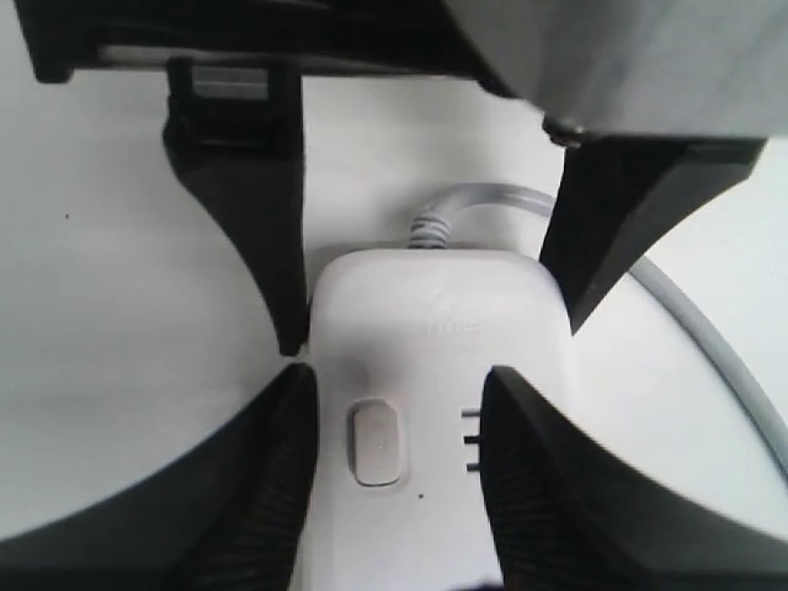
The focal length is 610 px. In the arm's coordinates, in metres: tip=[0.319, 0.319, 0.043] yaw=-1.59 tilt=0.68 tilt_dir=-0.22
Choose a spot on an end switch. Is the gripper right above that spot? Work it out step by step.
End switch: pixel (376, 443)
Spot straight below the gripper: (380, 443)
Offset right in the image ≈ -0.001 m
Offset up in the image ≈ 0.000 m
Image right, in the arm's axes = (cos(yaw), sin(yaw)) = (cos(-1.59), sin(-1.59)) = (-0.019, -1.000)
Image up, in the arm's axes = (-sin(yaw), cos(yaw)) = (1.000, -0.019)
Move = offset right × image right + offset up × image up = -0.001 × (-0.019, -1.000) + 0.000 × (1.000, -0.019) = (0.000, 0.001) m
Target = tip + move = (0.319, 0.319) + (0.000, 0.001) = (0.319, 0.320) m
Length of the move = √(0.000² + 0.001²) = 0.001 m
Lined up (within 0.02 m)? 0.001 < 0.02, so yes
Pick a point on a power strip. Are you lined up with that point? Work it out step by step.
Power strip: pixel (432, 308)
Spot straight below the gripper: (380, 443)
Offset right in the image ≈ 0.013 m
Offset up in the image ≈ 0.034 m
Image right, in the arm's axes = (cos(yaw), sin(yaw)) = (cos(-1.59), sin(-1.59)) = (-0.019, -1.000)
Image up, in the arm's axes = (-sin(yaw), cos(yaw)) = (1.000, -0.019)
Move = offset right × image right + offset up × image up = 0.013 × (-0.019, -1.000) + 0.034 × (1.000, -0.019) = (0.034, -0.014) m
Target = tip + move = (0.319, 0.319) + (0.034, -0.014) = (0.353, 0.305) m
Length of the move = √(0.034² + (-0.014)²) = 0.037 m
Lined up (within 0.02 m)? 0.037 ≥ 0.02, so no
